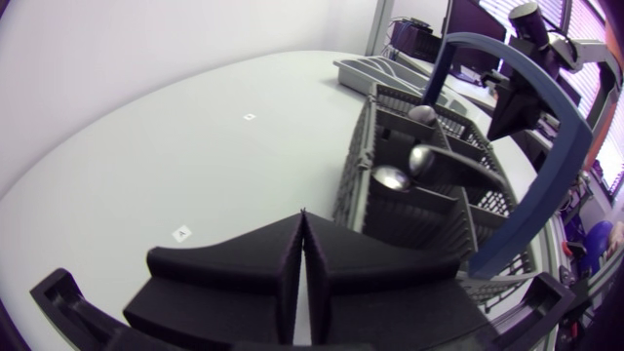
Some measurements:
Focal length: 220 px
The distance from the camera to the spot at pixel <232, 107> is 38.9 cm.
The distance from the camera to the spot at pixel <154, 75> is 41.5 cm.
The distance from the camera to the spot at pixel <241, 108> is 39.1 cm.
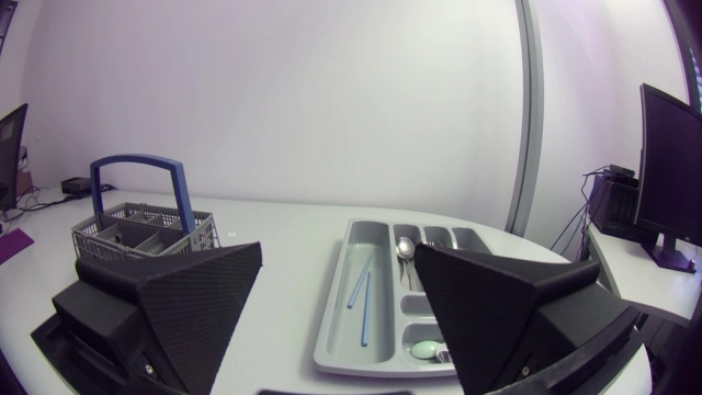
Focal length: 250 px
The distance from the camera to the spot at pixel <387, 136> is 78.4 cm.
The distance from the camera to the spot at pixel <307, 112> is 75.9 cm.
The distance from the camera to the spot at pixel <279, 14> is 67.6 cm.
